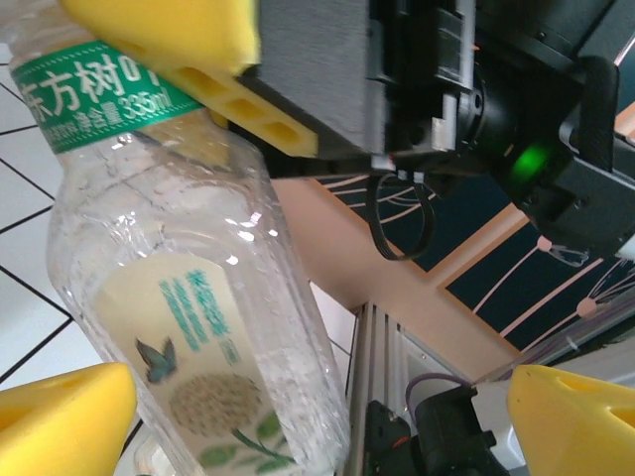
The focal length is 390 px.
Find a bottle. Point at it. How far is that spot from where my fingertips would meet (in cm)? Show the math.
Where the fingertips would meet: at (321, 383), depth ≈ 9.4 cm
Bottle: at (175, 268), depth ≈ 8.8 cm
Forward = object depth − fingertip depth = 8.8 − 9.4 = -0.6 cm
Right of the fingertips ≈ -3.3 cm
Down from the fingertips ≈ -2.8 cm
Distance = √(forward² + right² + down²) = √((-0.6)² + (-3.3)² + (-2.8)²) = 4.4 cm
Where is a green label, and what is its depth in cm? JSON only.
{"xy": [86, 93], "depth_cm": 8.2}
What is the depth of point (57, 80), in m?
0.081
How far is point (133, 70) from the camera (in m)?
0.082
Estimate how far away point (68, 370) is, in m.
0.317
